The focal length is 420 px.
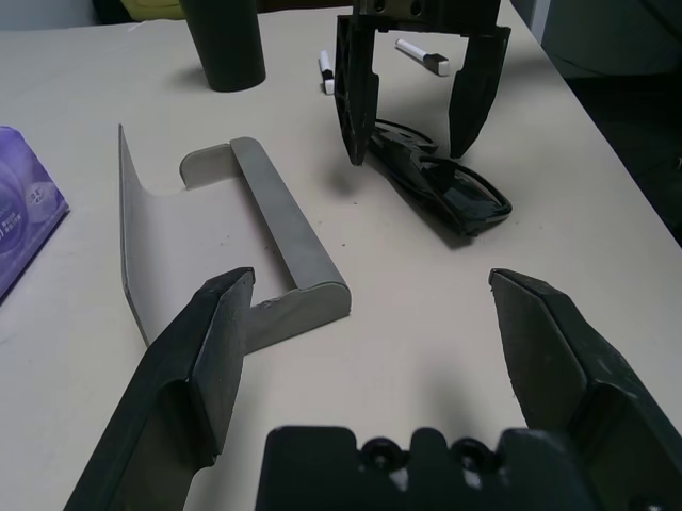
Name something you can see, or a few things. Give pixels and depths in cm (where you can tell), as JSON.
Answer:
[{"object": "white pen", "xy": [424, 54], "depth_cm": 43.1}, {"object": "short white marker", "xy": [326, 72]}]

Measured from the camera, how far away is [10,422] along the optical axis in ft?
0.548

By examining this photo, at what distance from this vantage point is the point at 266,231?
0.243 meters

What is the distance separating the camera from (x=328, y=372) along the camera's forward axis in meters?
0.170

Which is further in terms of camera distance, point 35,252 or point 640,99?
point 640,99

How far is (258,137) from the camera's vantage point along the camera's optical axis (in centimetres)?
33.8

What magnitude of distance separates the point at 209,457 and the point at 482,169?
237 mm

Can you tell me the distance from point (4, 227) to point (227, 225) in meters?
0.117

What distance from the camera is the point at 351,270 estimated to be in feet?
0.698

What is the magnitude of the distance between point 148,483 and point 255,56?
0.423 meters

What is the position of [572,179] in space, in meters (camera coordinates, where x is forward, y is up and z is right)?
(0.250, 0.046, 0.138)

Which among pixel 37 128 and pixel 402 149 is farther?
pixel 37 128

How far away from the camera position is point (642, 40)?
6.005 ft

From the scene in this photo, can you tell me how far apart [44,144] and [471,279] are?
1.267ft

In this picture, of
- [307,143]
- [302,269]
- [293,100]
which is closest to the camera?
[302,269]

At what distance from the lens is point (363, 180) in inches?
10.81

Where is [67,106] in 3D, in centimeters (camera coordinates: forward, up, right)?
(43.9, 15.7, -29.0)

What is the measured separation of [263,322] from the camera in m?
0.173
